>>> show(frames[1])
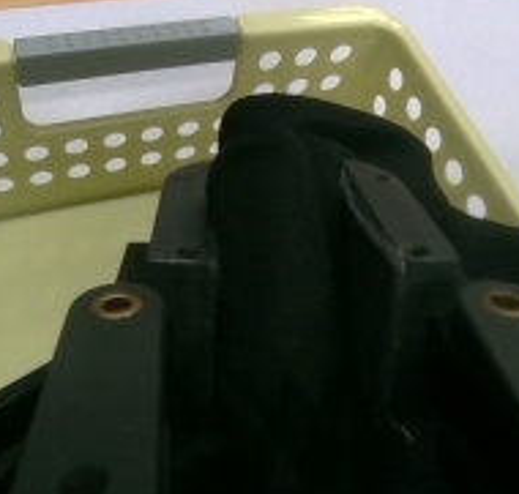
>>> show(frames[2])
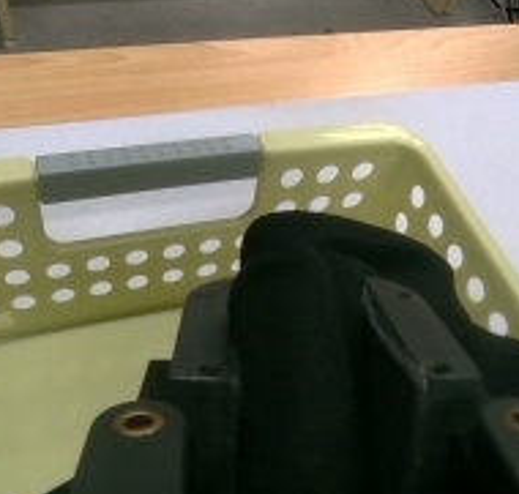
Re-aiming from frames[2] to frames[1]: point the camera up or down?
down
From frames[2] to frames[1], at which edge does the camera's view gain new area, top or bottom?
bottom
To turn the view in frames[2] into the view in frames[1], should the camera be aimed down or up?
down
